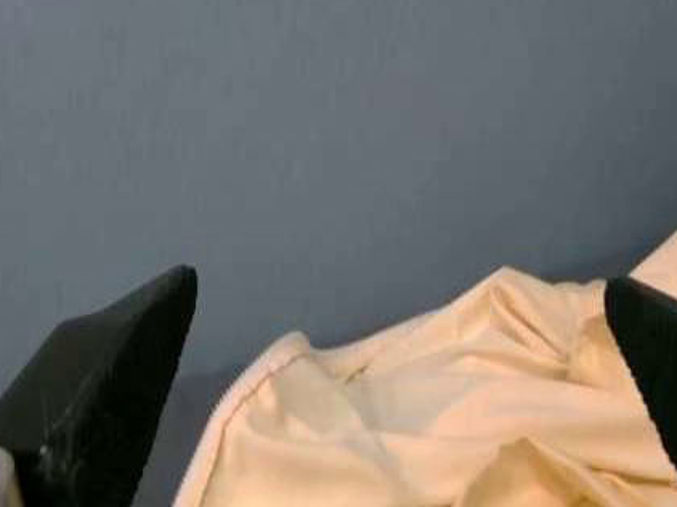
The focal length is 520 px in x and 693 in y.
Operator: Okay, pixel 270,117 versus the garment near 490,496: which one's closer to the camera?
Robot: the garment near 490,496
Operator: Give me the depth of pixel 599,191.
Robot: 59.1 cm
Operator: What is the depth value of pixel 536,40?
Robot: 54.1 cm
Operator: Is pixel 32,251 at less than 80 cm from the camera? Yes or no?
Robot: yes
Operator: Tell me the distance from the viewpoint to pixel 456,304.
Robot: 46.7 cm
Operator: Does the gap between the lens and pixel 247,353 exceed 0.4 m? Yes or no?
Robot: yes
